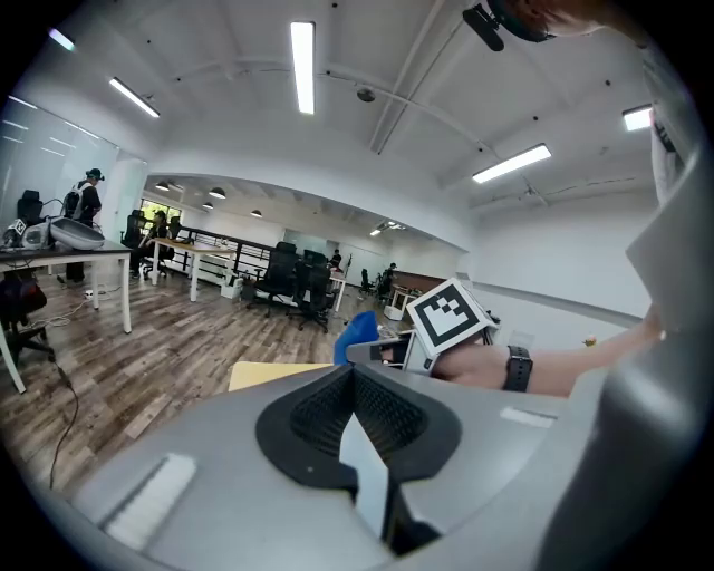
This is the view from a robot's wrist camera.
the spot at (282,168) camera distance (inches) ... 105.9
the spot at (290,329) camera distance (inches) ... 85.1
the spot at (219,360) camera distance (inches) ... 45.0
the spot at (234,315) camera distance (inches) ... 79.0
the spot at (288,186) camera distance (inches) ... 108.5
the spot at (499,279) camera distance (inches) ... 109.4
